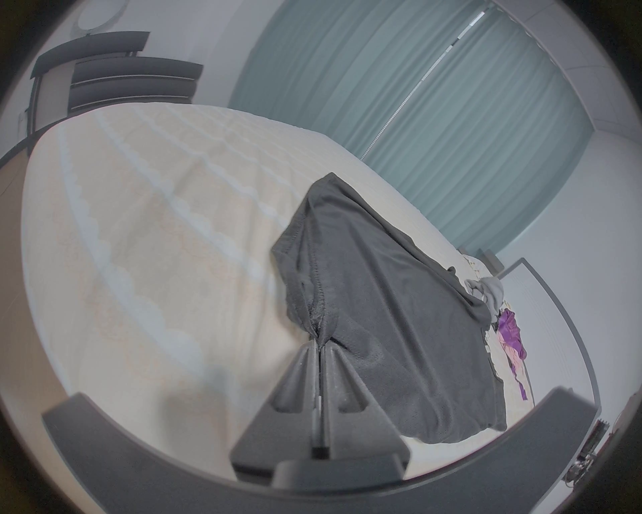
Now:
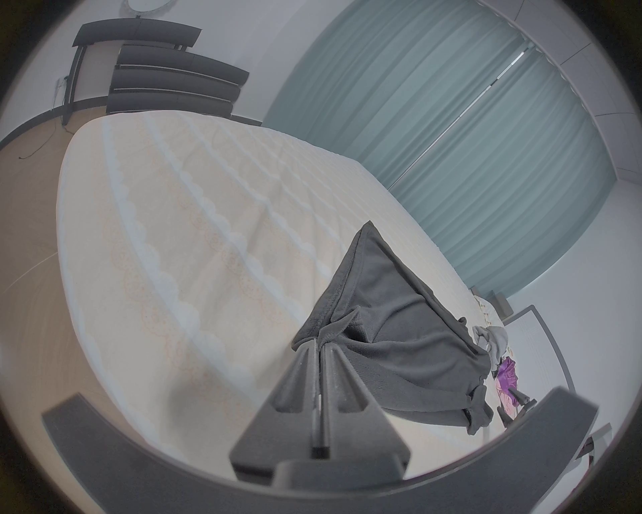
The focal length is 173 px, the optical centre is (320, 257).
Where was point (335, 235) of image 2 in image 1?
[286, 183]
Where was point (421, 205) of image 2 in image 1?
[396, 170]
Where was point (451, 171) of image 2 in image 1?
[422, 132]
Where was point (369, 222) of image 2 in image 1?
[331, 173]
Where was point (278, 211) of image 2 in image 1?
[217, 163]
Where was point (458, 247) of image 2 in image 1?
[439, 209]
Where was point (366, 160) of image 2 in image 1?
[335, 133]
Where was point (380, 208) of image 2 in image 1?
[346, 169]
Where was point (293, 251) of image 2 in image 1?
[228, 193]
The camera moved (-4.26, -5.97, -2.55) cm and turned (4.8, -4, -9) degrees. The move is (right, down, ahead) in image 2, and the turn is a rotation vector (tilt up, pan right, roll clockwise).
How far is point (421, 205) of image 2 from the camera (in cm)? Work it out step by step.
In image 1: (396, 170)
Lens distortion: too large to triangulate
Depth by eye ≈ 135.4 cm
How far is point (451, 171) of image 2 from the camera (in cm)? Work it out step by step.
In image 1: (422, 132)
Lens distortion: too large to triangulate
Depth by eye ≈ 112.6 cm
